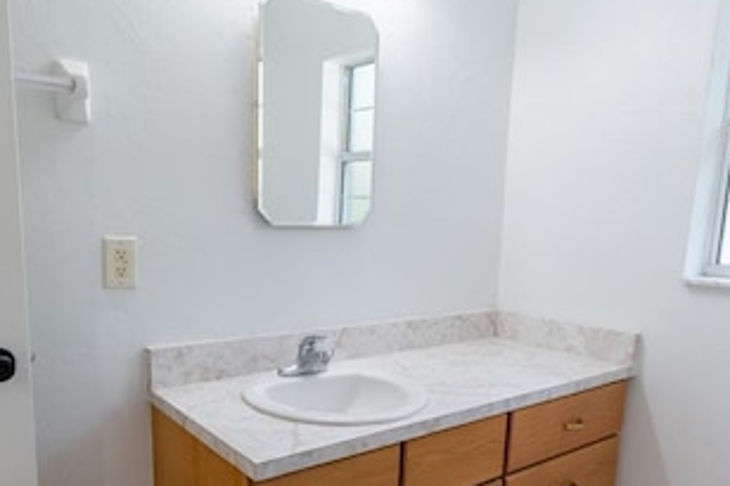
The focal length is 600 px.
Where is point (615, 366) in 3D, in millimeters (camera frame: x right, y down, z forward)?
(783, 400, 1900)

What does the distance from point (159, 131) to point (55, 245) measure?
368 millimetres

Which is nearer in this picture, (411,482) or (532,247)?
(411,482)

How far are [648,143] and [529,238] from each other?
1.58 feet

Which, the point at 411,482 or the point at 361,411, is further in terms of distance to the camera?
the point at 361,411

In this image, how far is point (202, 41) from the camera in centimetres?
154

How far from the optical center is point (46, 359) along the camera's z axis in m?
1.34

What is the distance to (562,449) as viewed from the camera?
1.71 meters

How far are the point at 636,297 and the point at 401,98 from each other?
954 millimetres

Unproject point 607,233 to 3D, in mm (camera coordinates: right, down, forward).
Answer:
(765, -14, 1970)

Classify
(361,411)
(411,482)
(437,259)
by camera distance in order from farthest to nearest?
(437,259) > (361,411) > (411,482)

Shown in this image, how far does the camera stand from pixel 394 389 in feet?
5.18

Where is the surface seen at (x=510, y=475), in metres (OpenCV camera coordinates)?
(0.39, 0.63, 1.56)

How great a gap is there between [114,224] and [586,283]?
4.81 ft

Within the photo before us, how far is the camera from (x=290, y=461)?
3.62 feet

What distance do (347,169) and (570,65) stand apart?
85 centimetres

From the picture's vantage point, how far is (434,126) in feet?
6.68

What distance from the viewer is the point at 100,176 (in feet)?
4.59

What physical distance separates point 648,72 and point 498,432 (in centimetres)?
116

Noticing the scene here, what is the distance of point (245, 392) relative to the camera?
1.44 m

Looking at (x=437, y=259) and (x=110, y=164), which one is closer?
(x=110, y=164)

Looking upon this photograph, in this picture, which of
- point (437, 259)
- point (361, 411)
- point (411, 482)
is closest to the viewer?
point (411, 482)

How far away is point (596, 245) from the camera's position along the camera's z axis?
6.56 feet
